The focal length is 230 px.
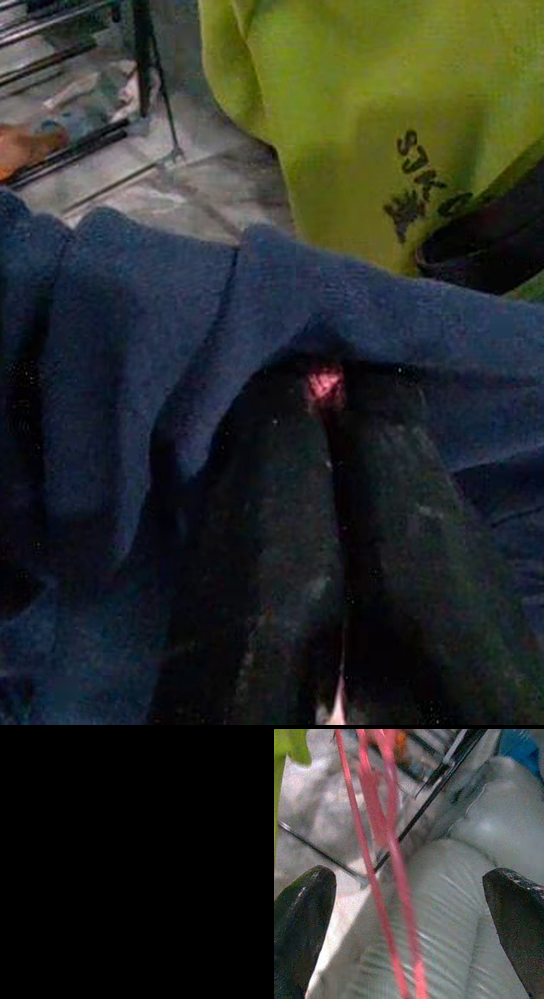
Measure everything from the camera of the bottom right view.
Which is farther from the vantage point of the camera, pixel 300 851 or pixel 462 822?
pixel 300 851

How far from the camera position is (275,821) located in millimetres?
278

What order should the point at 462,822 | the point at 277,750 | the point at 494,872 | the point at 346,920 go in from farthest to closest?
the point at 346,920
the point at 462,822
the point at 277,750
the point at 494,872

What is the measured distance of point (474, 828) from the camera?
1.951 ft

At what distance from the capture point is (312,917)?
0.07 metres

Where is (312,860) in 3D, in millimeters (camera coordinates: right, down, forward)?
(-358, -13, 818)

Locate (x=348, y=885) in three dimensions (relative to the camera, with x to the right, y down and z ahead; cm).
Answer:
(-22.8, 8.2, 84.8)

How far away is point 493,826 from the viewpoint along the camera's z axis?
23.05 inches

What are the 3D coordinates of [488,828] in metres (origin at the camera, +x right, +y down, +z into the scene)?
(0.198, -0.090, 0.587)

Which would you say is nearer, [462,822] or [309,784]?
[462,822]

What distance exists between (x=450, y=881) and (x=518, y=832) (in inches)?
8.81

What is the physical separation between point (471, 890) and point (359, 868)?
48.4 cm

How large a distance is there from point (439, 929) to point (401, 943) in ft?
0.29

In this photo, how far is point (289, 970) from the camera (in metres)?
0.06

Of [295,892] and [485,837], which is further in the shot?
[485,837]

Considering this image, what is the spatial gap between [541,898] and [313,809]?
0.96 metres

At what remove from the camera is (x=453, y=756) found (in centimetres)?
62.1

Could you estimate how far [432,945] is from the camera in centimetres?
47.2

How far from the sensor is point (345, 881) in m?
0.85

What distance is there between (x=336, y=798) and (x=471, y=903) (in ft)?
2.42

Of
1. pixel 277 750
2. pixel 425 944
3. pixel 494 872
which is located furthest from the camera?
pixel 425 944

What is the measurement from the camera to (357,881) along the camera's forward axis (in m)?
0.88

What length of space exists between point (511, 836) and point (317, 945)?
602 mm
